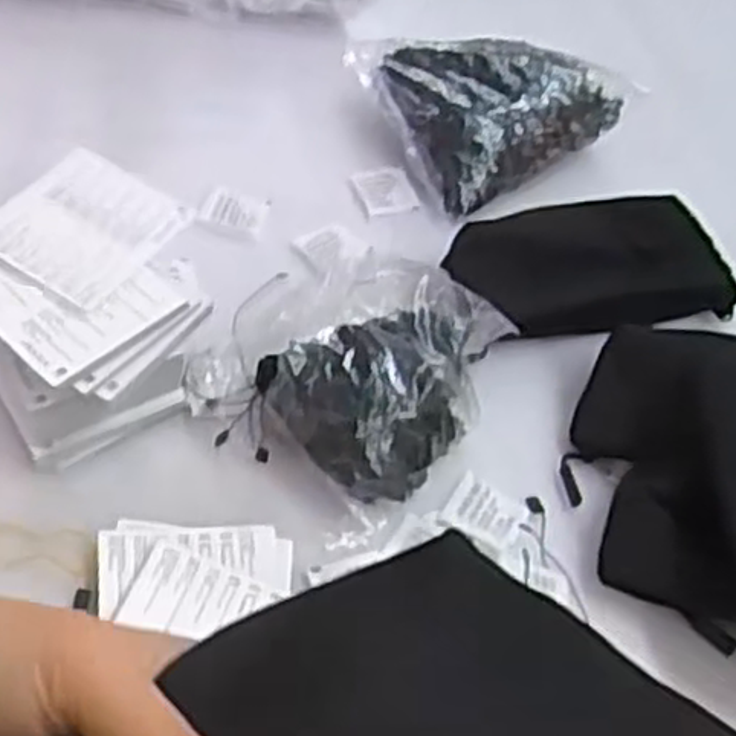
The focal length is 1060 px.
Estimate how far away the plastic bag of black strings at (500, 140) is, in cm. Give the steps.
Edge pixels: (362, 85), (622, 85)
Real size ≈ 18.2 cm
Size in pixels = 622 − 362 = 260 px
Distance from the camera = focal length × real size / size in pixels = 1060 × 18.2 / 260 = 74.2 cm
